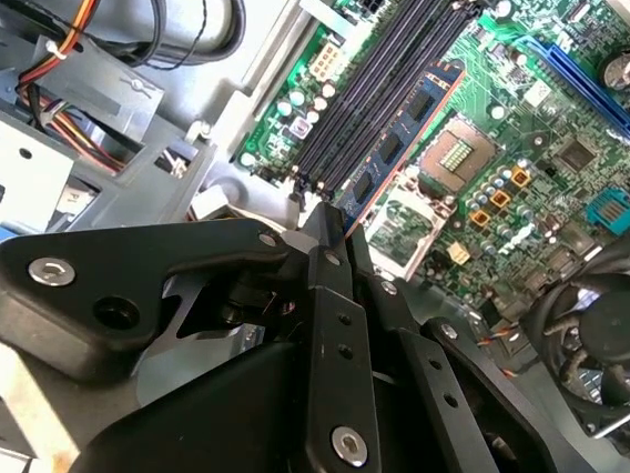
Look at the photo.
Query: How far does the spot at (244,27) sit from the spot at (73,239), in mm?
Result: It comes to 216 mm.
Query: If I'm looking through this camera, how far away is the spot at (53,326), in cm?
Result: 6.3 cm.
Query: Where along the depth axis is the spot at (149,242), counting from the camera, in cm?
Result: Roughly 8.8 cm from the viewpoint.
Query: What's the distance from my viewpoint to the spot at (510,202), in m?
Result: Close to 0.308 m.
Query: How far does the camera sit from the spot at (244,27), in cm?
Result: Roughly 25.7 cm.
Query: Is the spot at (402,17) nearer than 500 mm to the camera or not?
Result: Yep.
